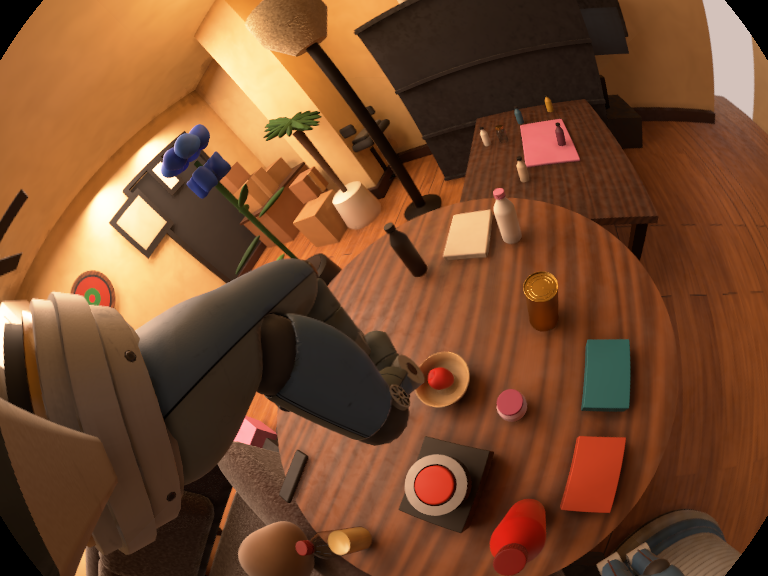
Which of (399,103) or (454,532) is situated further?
(399,103)

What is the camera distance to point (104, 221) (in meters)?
2.06

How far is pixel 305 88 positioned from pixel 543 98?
2099 millimetres

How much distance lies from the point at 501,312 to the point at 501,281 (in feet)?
0.29

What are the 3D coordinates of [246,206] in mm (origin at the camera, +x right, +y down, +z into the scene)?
(-1038, -615, 1786)

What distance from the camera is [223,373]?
74 millimetres

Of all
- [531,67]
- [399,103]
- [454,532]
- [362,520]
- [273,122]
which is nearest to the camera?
[454,532]

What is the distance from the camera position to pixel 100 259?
2051 mm

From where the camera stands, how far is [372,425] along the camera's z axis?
12.6 centimetres

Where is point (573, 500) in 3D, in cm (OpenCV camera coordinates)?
(29.9, 33.6, 25.3)

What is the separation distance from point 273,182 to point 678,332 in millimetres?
4392

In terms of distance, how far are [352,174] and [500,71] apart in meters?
1.89

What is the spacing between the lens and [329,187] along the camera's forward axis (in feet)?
10.15

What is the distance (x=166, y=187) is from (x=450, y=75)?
12.327ft

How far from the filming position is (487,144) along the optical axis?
1.44m

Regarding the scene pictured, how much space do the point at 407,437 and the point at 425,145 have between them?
3200 millimetres

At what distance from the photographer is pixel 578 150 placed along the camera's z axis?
3.323 feet

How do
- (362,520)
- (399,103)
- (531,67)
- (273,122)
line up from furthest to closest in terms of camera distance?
1. (399,103)
2. (273,122)
3. (531,67)
4. (362,520)

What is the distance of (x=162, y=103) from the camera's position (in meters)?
2.24

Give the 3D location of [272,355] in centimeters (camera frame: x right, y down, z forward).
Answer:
(-4.6, 2.8, 10.1)

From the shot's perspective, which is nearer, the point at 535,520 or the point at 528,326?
the point at 535,520

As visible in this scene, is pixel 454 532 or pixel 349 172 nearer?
pixel 454 532

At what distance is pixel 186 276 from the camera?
311.8 centimetres
